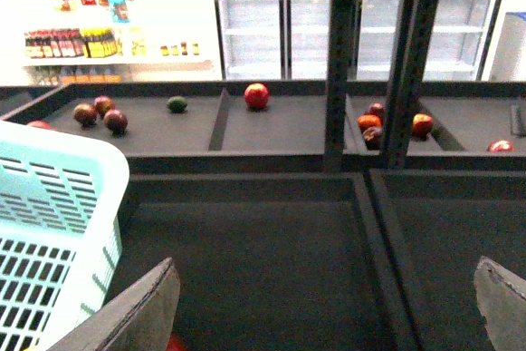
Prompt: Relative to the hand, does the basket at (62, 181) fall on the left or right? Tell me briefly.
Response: Pretty sure it's left.

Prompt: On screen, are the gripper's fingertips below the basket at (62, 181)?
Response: Yes.

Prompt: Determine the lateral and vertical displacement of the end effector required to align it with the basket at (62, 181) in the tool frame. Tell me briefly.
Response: It's 24.2 cm to the left and 11.0 cm down.

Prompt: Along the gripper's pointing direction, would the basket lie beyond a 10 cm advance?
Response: yes

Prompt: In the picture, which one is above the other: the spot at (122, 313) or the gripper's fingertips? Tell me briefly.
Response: In the picture, the gripper's fingertips are above the spot at (122, 313).

